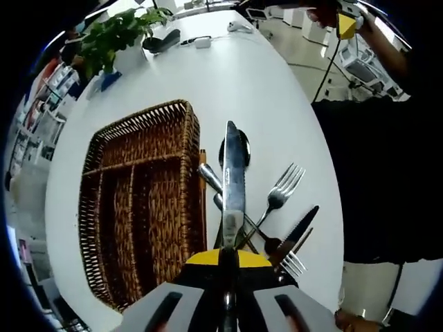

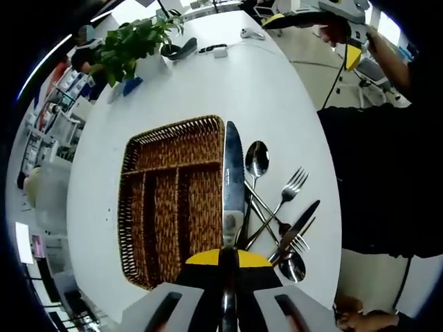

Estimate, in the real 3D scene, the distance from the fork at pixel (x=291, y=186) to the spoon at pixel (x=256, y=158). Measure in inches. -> 3.2 inches.
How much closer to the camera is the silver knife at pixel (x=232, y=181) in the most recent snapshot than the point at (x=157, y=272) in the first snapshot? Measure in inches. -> 2.3 inches.
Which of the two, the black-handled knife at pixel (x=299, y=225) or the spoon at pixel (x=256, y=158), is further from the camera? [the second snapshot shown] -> The spoon.
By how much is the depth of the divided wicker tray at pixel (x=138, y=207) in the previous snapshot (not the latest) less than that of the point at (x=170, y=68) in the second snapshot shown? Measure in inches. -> 10.1 inches.
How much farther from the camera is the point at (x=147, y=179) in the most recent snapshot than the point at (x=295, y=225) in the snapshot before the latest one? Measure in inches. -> 3.6 inches.
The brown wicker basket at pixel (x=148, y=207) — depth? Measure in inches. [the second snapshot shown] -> 10.6 inches.
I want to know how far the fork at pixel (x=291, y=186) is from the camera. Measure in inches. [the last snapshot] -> 9.9 inches.
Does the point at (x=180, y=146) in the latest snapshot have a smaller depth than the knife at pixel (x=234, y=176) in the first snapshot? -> No.
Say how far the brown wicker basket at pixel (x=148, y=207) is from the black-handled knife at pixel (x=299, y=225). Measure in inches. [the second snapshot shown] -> 11.5 inches.
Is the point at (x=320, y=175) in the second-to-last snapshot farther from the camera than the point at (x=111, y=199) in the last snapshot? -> No.
